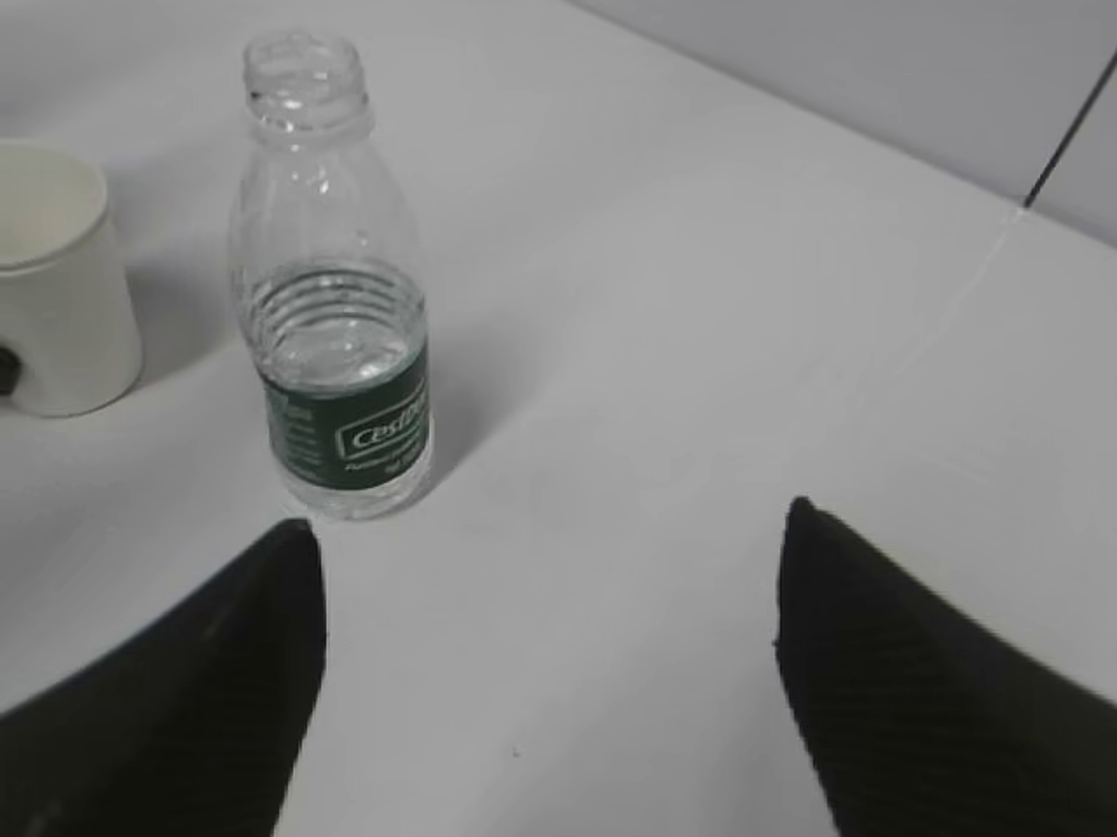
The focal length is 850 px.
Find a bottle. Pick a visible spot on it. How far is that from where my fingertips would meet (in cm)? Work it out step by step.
Where the fingertips would meet: pixel (554, 566), depth ≈ 12.1 cm
Bottle: pixel (323, 243), depth ≈ 24.0 cm
Forward = object depth - fingertip depth = 24.0 - 12.1 = 11.9 cm
Right of the fingertips ≈ -6.6 cm
Down from the fingertips ≈ -6.6 cm
Straight-line distance = √(forward² + right² + down²) = √(11.9² + (-6.6)² + (-6.6)²) = 15.1 cm
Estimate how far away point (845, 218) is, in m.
0.481
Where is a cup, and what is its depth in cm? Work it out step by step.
Pixel: (72, 356)
Edges: (70, 156), (70, 414)
Size in the image = 414 - 156 = 258 px
Actual size ≈ 10.0 cm
Depth = focal length · actual size / size in the image = 850 · 10.0 / 258 = 32.9 cm
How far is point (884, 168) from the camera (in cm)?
51.8
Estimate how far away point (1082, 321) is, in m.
0.440
